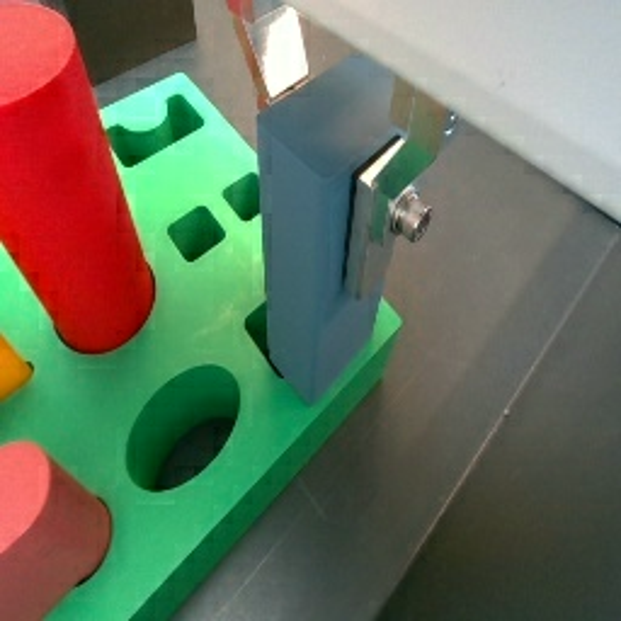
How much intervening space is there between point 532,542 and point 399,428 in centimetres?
9.2

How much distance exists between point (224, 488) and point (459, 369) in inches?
6.62

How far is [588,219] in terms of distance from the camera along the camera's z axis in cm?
32.7

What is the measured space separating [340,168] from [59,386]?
155mm

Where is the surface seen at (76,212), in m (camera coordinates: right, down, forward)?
(-0.084, -0.028, 0.140)

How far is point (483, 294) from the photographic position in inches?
11.16

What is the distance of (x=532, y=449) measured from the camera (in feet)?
0.63

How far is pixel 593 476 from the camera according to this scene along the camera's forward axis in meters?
0.15

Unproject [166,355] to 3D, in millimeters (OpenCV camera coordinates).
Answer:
(-68, 16, 190)

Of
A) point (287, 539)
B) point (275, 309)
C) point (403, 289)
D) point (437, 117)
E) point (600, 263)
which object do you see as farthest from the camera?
point (600, 263)

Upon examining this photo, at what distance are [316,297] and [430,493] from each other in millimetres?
132

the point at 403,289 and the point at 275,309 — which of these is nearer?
the point at 275,309

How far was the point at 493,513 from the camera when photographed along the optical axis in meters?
0.18

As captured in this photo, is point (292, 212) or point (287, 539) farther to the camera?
point (287, 539)

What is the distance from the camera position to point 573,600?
11.7 centimetres

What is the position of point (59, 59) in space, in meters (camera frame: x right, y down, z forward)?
(-0.078, -0.061, 0.121)

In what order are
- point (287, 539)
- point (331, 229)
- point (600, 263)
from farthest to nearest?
point (600, 263)
point (287, 539)
point (331, 229)

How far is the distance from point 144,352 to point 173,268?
42 millimetres

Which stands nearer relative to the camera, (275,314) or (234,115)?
(275,314)

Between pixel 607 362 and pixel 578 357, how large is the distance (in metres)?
0.03

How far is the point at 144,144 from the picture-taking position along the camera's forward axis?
0.27m

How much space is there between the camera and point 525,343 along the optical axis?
26.7cm

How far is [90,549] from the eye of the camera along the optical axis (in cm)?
14.1
